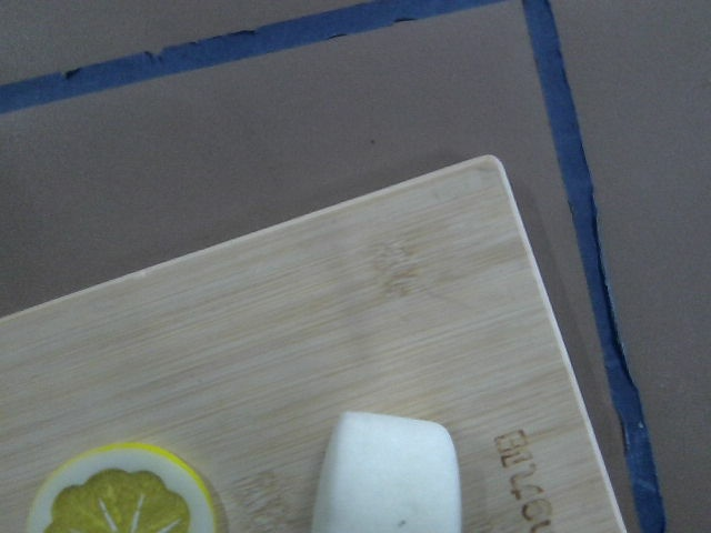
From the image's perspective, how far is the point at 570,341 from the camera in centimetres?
17.6

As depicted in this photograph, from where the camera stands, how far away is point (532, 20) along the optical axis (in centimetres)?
18.0

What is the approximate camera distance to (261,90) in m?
0.180

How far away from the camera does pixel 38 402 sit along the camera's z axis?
0.165 meters

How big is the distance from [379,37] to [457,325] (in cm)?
10.3

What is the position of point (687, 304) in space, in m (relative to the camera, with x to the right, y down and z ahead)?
(0.114, 0.012, 0.177)

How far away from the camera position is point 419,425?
0.147 m

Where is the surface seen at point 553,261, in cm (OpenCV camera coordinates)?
(6.8, -0.3, 17.7)

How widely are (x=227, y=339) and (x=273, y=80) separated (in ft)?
0.296

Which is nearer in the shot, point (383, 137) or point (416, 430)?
point (416, 430)

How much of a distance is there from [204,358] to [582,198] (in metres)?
0.137

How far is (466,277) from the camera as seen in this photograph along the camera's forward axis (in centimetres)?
16.3

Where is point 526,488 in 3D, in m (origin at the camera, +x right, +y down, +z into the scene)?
(0.053, 0.069, 0.163)

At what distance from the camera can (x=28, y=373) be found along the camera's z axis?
165 mm

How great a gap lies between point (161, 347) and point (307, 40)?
0.377 ft

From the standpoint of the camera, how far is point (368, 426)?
0.142 metres

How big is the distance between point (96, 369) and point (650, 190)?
19.4 cm

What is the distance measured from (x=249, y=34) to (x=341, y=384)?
4.89 inches

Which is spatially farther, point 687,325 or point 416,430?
point 687,325

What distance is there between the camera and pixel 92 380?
16.5 centimetres

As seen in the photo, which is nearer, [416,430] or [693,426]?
[416,430]
